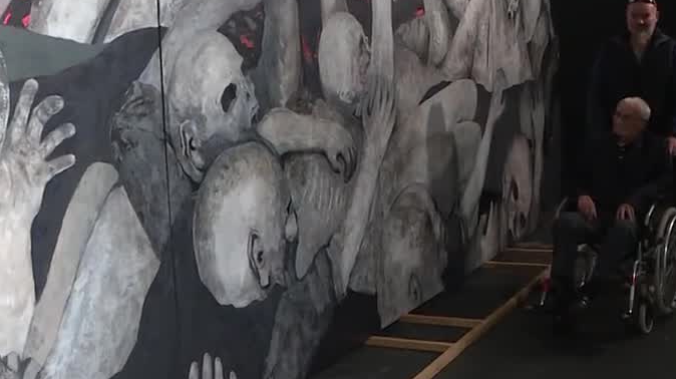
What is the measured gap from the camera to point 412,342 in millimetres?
3898

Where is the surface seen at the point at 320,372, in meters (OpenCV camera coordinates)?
(-0.06, 0.67, 3.63)

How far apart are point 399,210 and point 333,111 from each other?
75cm

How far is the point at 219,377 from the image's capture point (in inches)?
118

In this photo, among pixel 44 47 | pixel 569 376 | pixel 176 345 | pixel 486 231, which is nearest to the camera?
pixel 44 47

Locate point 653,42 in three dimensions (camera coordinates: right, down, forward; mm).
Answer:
(1428, -665, 4366)

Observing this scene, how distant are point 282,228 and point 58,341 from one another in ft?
3.48

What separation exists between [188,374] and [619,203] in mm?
2011

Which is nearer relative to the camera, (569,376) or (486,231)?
(569,376)

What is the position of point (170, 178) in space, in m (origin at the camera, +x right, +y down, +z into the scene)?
(-0.46, -0.03, 2.75)

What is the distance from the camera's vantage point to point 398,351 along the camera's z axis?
386cm

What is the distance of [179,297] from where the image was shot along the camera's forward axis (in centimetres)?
281

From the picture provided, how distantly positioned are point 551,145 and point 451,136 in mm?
1944

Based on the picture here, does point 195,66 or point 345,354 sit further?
point 345,354

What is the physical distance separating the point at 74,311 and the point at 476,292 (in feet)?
8.72

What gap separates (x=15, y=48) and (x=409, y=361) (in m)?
2.04

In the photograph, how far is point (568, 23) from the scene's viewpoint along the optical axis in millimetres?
8316

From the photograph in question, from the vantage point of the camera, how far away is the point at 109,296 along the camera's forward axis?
8.30 ft

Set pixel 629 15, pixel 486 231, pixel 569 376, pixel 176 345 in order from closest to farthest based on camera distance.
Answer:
pixel 176 345, pixel 569 376, pixel 629 15, pixel 486 231

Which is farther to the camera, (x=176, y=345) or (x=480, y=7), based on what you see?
(x=480, y=7)

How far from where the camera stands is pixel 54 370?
239 cm

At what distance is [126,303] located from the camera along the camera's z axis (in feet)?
8.52

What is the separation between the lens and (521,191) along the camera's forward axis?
5857mm
